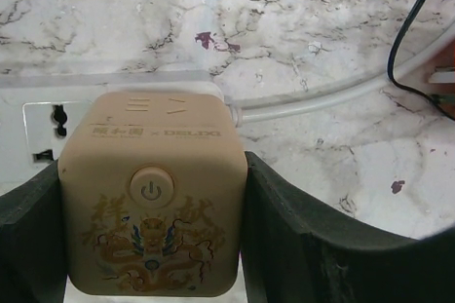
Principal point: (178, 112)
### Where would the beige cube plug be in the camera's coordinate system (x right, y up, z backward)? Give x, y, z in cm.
(-0.8, -1.5, -11.1)

